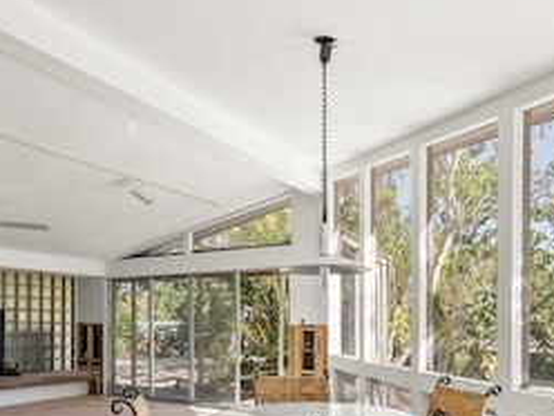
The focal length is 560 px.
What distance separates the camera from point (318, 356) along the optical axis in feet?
18.3

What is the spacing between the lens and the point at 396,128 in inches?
172

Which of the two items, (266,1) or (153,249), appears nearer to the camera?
(266,1)

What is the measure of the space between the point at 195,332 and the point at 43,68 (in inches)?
203

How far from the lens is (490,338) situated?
348 centimetres

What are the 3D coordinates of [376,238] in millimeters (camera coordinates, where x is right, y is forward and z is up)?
(919, 5075, -312)

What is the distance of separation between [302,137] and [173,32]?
193cm

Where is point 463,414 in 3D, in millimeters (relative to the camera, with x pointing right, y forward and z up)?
(1071, 3001, -1189)

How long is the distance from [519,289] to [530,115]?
41.0 inches

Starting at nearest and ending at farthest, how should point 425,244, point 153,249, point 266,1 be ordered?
point 266,1 < point 425,244 < point 153,249

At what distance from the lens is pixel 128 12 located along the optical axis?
9.90ft

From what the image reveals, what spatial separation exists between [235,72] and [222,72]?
83 millimetres

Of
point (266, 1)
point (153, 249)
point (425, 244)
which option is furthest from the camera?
point (153, 249)

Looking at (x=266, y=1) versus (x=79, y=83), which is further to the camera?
(x=79, y=83)

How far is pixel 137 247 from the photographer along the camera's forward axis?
332 inches

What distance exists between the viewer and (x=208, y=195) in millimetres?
6876

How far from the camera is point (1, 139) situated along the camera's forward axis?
16.0 feet

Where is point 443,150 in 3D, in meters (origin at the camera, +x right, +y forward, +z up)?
(1.26, 4.26, 0.39)

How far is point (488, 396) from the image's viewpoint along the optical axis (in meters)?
3.00

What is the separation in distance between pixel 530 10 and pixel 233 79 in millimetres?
1786

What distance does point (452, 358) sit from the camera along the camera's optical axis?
12.6 ft

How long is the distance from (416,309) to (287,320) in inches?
113
